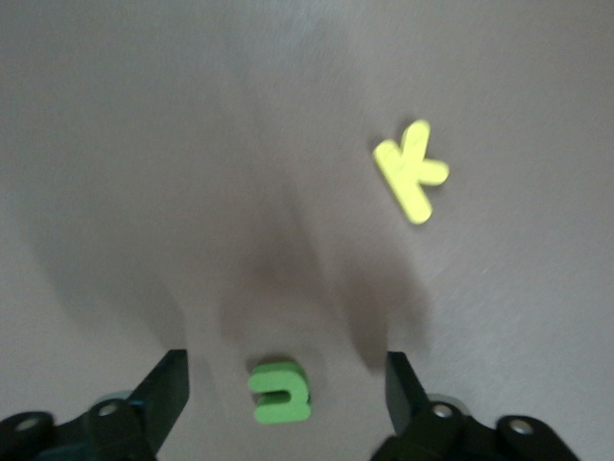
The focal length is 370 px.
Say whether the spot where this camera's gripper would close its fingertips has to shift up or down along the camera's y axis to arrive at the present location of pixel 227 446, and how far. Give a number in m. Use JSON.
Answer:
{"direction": "down", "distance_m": 0.032}

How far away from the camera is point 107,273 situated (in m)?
0.16

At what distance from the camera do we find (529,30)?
134mm

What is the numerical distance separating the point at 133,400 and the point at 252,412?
0.06 metres

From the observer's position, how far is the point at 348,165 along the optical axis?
0.474 ft

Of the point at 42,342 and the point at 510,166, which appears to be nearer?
the point at 510,166

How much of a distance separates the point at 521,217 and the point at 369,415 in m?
0.10

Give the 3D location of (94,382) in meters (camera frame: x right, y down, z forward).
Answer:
(-0.096, 0.066, 0.164)

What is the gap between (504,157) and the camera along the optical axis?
14.1 centimetres

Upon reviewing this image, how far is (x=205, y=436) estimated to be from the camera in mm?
165

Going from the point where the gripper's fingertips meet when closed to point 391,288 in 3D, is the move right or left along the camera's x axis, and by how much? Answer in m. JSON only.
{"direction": "right", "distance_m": 0.043}

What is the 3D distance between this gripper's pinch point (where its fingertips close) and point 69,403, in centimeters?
9.9

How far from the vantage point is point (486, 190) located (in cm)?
14.3

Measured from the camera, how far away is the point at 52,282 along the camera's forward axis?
0.522 ft

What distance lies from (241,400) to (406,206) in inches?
4.24

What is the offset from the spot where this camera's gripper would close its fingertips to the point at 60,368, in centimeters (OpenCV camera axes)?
(-10.1, -0.3, 0.0)

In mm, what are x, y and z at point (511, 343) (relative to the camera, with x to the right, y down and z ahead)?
(82, 44, 150)

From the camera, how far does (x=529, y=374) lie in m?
0.15

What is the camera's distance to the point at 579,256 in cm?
14.4

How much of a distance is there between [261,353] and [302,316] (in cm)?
2.5

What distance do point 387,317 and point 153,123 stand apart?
4.81 inches

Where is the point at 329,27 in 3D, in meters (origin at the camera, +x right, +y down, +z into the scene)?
(0.007, -0.077, 0.138)

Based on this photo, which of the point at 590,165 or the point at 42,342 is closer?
the point at 590,165

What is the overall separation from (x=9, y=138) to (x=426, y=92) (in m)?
0.17
